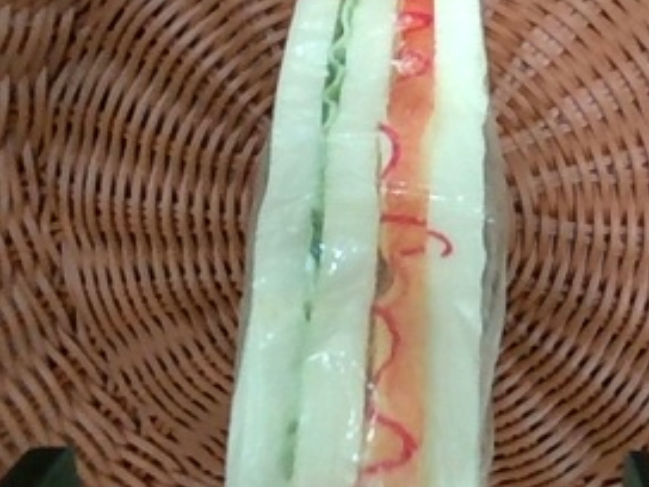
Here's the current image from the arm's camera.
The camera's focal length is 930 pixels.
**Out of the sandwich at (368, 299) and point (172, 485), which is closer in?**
The sandwich at (368, 299)

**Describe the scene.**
A wrapped sandwich with white bread lies on a brown woven wicker surface. Its layers show a green, leafy filling and an orange-red filling, with red squiggles along the clear wrapping or filling. Dark gripper tips are just visible at the bottom corners.

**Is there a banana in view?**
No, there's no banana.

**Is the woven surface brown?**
Yes, it's brown.

